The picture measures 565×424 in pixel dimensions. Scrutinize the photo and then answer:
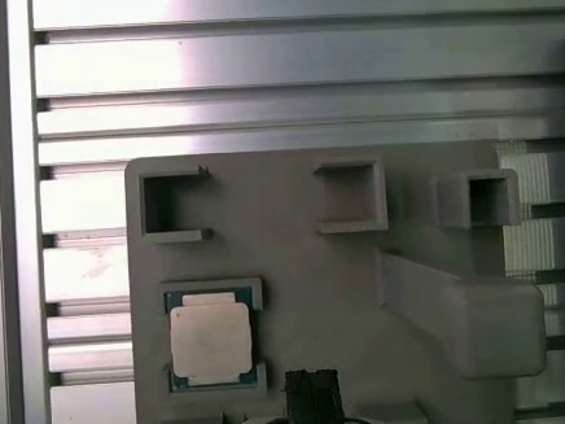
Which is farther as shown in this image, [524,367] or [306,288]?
[306,288]

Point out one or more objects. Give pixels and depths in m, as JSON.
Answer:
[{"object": "fixture", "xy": [306, 263], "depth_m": 0.297}]

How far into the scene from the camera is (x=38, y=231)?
0.297 m

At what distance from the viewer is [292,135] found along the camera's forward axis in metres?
0.303

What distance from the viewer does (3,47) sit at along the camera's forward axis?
0.965ft

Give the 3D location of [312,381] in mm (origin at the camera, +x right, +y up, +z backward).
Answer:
(9, -50, -152)

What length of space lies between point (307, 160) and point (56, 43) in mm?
164

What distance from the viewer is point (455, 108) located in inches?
12.09

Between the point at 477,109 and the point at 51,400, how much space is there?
304 millimetres

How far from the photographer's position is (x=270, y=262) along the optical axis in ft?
0.972

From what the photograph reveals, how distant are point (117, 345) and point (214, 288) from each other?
7.1 centimetres

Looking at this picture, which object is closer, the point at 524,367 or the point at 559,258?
the point at 524,367

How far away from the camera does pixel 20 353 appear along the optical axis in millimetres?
298

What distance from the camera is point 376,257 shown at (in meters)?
0.298

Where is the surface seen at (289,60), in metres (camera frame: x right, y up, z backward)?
(0.004, 0.090, -0.301)

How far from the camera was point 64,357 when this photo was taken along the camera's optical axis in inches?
11.75

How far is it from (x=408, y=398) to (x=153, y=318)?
0.505 ft
